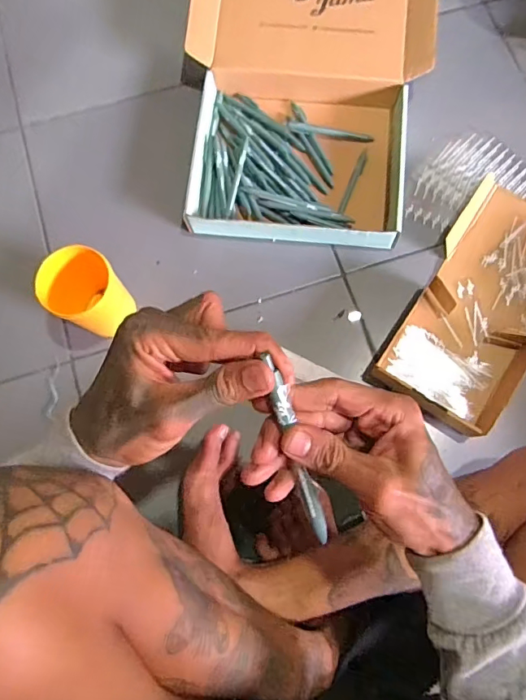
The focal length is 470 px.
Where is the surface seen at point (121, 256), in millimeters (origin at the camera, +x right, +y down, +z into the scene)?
(-206, -138, 694)

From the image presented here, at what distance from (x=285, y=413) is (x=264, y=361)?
0.120ft

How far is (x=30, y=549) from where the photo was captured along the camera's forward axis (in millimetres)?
196

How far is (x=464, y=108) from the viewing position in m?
0.71

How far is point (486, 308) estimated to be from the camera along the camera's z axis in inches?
25.24

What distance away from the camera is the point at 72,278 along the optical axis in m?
0.58

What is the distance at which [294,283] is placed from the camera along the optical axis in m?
0.69

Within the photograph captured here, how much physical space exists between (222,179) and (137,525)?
1.764 ft

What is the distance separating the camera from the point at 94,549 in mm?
223

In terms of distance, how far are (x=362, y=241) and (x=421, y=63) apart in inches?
11.39

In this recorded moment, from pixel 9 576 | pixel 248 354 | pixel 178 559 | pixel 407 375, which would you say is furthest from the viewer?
pixel 407 375

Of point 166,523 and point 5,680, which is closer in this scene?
point 5,680

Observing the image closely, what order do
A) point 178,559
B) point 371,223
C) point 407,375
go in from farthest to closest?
point 371,223, point 407,375, point 178,559

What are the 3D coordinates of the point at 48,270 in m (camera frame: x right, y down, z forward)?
(-0.252, -0.094, 0.564)

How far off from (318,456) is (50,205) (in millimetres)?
628

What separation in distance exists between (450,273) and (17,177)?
0.66 metres

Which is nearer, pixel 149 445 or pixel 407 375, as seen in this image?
pixel 149 445

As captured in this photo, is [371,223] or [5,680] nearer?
[5,680]

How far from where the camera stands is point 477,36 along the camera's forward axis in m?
0.71

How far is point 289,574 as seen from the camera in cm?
49.2

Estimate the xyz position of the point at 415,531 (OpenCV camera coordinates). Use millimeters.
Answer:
(88, 104, 266)

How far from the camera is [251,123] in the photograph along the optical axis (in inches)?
27.92

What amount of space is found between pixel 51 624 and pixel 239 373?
0.14 metres
